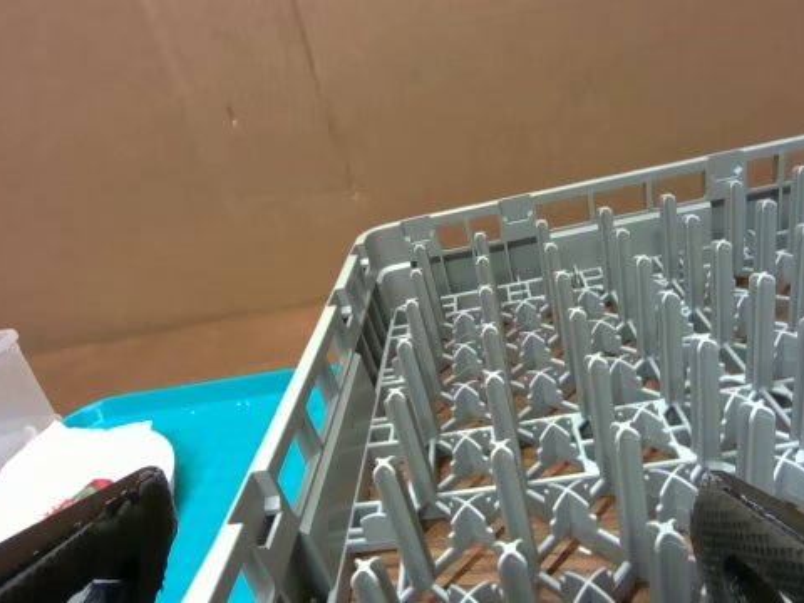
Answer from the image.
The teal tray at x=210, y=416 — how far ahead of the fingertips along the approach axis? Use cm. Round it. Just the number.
32

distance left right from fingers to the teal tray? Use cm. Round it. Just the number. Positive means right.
-20

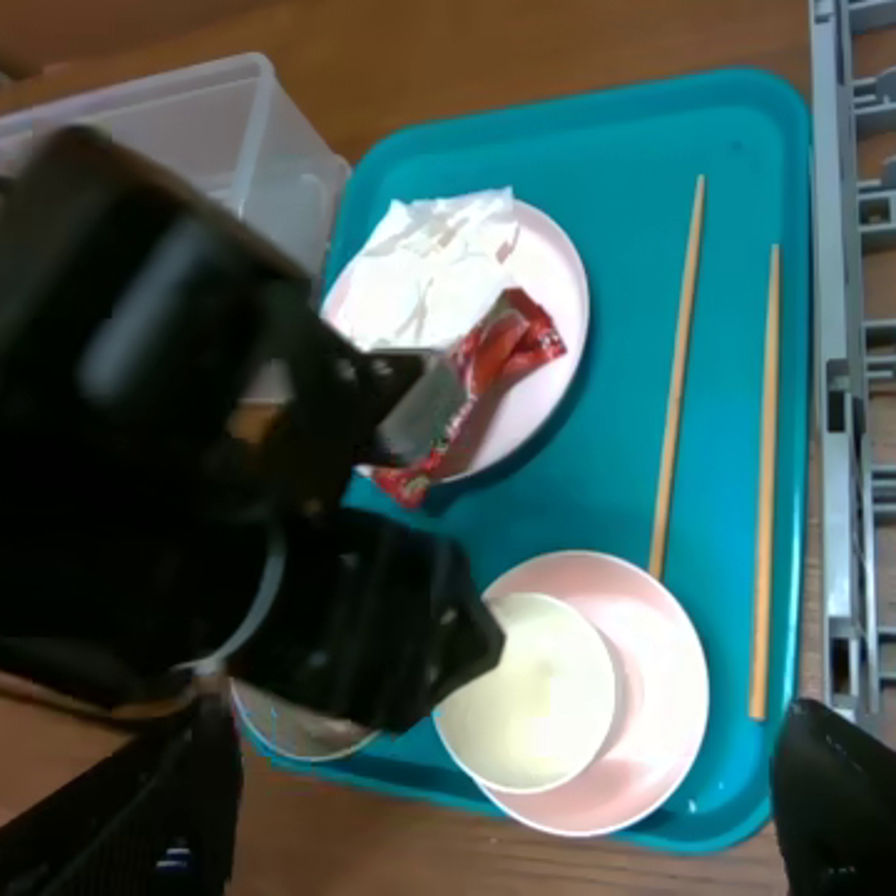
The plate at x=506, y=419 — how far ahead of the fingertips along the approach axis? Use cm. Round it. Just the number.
35

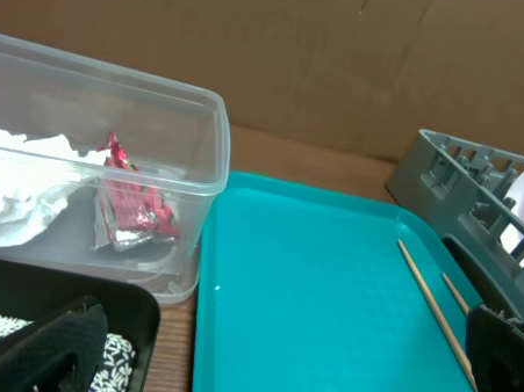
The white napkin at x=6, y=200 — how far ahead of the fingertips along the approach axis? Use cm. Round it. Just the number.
14

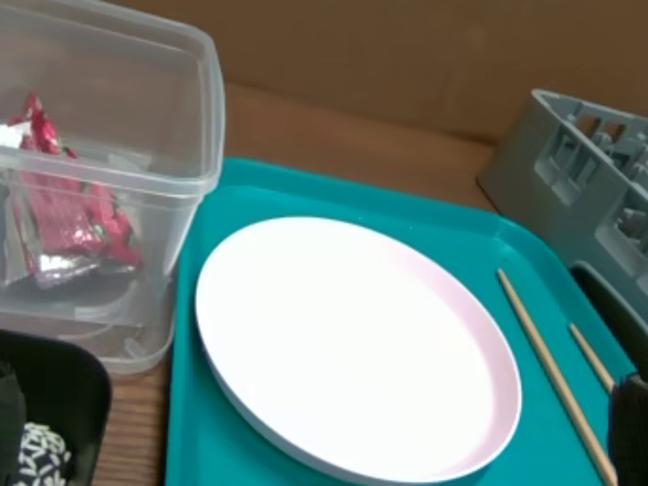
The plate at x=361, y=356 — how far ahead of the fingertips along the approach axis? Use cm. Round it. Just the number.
20

